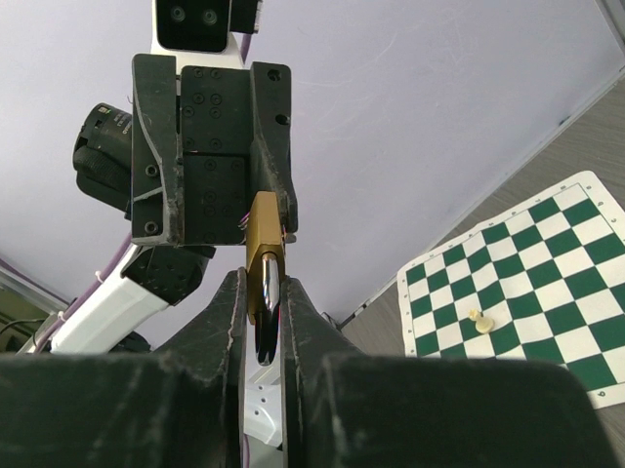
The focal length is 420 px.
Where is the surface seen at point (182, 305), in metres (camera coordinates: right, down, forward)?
(-0.255, 0.140, 0.804)

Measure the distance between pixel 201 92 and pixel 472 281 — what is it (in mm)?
563

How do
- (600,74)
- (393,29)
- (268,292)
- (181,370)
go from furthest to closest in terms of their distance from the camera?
(600,74)
(393,29)
(268,292)
(181,370)

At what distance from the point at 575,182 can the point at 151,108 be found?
2.143ft

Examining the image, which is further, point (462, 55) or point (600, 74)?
point (600, 74)

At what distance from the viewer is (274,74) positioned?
0.23 meters

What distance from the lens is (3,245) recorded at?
0.68m

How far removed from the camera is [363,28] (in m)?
0.67

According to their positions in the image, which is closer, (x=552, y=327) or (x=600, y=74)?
(x=552, y=327)

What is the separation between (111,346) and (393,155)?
0.56 m

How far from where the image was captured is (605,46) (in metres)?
0.77

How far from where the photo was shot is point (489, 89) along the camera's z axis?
0.76 meters

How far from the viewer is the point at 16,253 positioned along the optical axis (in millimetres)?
694

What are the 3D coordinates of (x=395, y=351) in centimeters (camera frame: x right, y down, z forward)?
(13.0, 18.9, 68.9)

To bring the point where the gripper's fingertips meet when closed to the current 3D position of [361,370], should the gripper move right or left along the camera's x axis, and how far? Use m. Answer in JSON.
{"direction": "right", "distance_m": 0.021}

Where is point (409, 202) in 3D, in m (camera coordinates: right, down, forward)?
(0.181, -0.060, 0.819)

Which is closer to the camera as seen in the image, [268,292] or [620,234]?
[268,292]

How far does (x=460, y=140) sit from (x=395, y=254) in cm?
24.6

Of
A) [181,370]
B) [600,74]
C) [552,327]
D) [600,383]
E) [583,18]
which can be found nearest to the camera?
[181,370]

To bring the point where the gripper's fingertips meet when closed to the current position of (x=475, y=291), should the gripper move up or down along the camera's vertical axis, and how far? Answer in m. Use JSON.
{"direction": "down", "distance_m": 0.068}

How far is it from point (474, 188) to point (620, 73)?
287mm

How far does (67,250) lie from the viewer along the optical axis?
2.339ft

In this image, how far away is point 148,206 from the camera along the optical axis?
185mm

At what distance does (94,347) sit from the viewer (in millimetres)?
431

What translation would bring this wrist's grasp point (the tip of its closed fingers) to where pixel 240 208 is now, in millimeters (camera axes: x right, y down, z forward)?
(-21, -31, 69)

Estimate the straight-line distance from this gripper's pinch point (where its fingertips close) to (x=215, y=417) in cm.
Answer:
9.8

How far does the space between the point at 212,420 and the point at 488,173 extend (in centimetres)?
86.3
